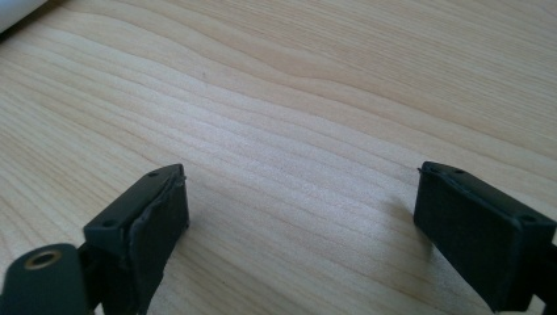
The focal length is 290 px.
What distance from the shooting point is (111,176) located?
4.41 inches

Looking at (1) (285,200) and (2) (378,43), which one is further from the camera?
(2) (378,43)

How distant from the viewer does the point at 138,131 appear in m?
0.122

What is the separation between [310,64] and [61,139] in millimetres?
116

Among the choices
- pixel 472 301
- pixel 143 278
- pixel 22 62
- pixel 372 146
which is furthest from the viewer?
pixel 22 62

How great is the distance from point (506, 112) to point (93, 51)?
0.200 metres

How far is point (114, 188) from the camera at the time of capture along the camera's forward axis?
0.110 meters

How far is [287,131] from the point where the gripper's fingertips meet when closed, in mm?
20

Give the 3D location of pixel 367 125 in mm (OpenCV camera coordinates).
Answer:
(39, -14, 124)

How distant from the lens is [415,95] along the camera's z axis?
13.2 cm

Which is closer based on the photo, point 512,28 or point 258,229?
point 258,229

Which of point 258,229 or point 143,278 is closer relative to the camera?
point 143,278

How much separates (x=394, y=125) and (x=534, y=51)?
0.092 metres

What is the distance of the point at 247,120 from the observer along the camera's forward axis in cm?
12.5

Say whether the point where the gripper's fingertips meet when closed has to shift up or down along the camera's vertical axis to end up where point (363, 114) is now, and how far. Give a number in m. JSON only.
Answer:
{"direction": "up", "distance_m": 0.025}

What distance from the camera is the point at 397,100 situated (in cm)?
13.0

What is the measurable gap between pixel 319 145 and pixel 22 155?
0.401 feet

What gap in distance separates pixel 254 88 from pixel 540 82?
0.136 m

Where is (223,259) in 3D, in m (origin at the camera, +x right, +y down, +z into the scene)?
(-0.019, 0.035, 0.098)

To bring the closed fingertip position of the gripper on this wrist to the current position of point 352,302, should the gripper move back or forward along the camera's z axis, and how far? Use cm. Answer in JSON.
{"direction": "back", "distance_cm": 2.0}

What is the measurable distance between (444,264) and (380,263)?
2.2 centimetres

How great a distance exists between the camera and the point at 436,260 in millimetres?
98

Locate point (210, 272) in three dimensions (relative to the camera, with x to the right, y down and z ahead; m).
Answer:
(-0.023, 0.039, 0.096)

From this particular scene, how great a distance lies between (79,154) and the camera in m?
0.117

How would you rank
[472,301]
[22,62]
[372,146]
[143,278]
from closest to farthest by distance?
[143,278] < [472,301] < [372,146] < [22,62]

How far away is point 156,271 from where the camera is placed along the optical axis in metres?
0.068

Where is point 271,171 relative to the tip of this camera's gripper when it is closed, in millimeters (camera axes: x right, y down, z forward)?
(-11, -1, 1)
